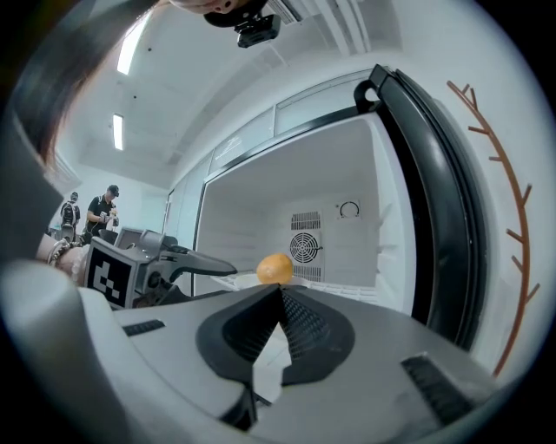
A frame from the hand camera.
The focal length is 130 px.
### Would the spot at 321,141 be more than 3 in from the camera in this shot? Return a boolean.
True

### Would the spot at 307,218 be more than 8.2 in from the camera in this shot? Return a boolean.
True

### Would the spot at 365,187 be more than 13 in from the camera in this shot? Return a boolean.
False

